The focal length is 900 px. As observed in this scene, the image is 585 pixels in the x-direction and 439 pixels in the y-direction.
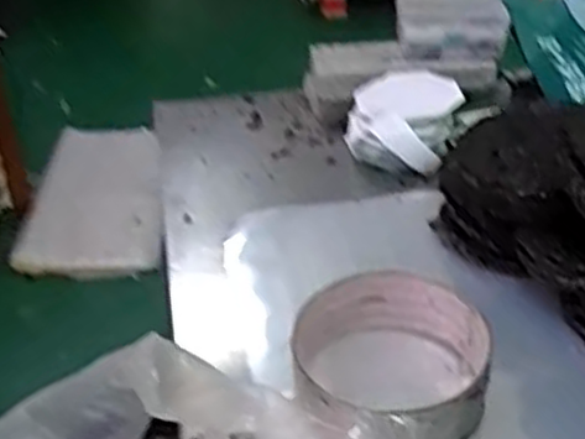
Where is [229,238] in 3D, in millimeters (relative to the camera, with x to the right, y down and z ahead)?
(-83, 24, 1213)

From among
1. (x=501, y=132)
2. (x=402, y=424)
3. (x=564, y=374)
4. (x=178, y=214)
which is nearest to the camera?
(x=402, y=424)

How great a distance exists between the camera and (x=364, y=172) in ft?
4.36

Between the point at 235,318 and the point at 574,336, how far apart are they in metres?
0.44

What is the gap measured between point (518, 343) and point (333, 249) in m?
0.28

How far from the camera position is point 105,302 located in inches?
79.62

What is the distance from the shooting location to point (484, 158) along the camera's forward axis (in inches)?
43.62

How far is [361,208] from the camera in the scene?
1234 mm

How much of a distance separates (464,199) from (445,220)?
0.10 meters

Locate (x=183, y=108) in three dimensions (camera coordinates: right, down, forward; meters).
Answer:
(-0.170, -0.175, 1.433)

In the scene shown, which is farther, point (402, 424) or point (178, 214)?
point (178, 214)

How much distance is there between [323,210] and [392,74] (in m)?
0.28

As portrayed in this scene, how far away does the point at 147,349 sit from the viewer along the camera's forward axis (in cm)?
86.7

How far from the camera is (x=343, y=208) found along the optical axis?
123.2 centimetres

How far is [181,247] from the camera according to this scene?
1.22 m

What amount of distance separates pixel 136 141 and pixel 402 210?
1.14 metres

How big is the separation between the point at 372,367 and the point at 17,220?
154.0 cm

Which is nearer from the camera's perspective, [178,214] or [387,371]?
[387,371]

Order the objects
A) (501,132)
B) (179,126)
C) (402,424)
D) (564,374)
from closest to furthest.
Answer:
(402,424) < (564,374) < (501,132) < (179,126)

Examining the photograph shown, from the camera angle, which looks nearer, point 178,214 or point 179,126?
point 178,214

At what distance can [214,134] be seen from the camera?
4.586 feet

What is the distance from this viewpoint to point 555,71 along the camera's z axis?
138.3cm

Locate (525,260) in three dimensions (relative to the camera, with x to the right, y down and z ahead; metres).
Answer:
(0.276, 0.049, 1.054)
